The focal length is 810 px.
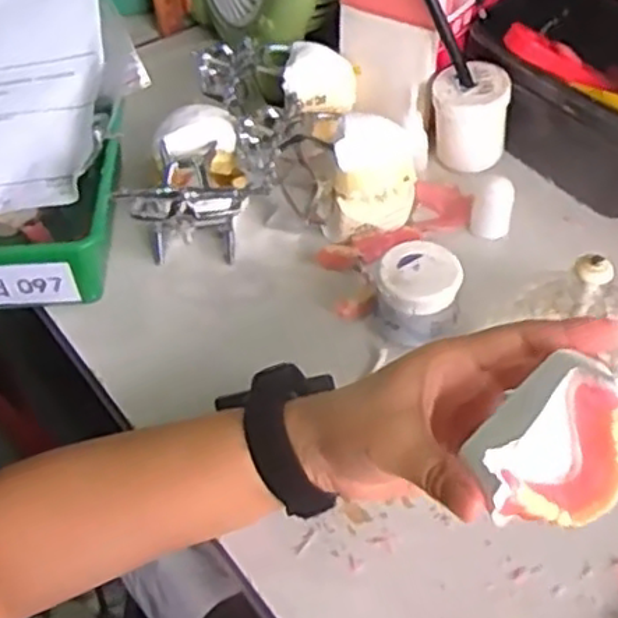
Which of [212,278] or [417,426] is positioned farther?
[212,278]

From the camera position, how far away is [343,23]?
632 millimetres

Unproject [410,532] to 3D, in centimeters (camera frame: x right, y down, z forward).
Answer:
(5.5, 12.2, 43.9)

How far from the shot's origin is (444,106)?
605mm

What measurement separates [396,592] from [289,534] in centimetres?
6.3

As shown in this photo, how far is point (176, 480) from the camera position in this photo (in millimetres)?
401

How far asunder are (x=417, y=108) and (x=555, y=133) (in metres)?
0.12

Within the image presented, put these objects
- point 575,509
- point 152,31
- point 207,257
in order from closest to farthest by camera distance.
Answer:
point 575,509
point 207,257
point 152,31

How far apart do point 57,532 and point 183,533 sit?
6.3 cm

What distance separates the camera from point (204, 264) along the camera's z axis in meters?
0.57

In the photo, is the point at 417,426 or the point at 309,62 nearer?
the point at 417,426

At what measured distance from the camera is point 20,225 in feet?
1.91

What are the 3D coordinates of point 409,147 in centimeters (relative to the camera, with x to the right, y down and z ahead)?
(7.1, -11.4, 57.6)

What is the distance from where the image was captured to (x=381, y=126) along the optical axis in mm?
571

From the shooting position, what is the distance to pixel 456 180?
0.63 metres

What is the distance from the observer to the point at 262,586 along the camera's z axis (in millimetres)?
409

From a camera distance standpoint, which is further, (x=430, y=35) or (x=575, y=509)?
(x=430, y=35)

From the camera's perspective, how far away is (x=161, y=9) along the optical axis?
0.77 metres

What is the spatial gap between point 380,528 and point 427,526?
0.03 m

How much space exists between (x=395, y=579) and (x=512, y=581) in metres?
0.06

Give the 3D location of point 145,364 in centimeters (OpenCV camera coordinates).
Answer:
(-10.4, 3.6, 50.9)

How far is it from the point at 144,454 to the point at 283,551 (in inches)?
3.56

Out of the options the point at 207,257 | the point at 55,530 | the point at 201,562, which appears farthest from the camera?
the point at 207,257
